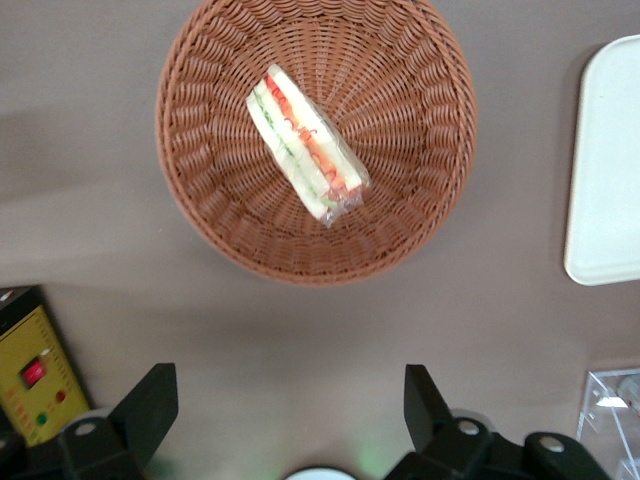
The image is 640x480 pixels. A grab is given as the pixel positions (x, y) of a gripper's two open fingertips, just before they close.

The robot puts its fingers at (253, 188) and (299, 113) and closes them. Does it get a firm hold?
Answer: No

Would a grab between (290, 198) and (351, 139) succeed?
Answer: Yes

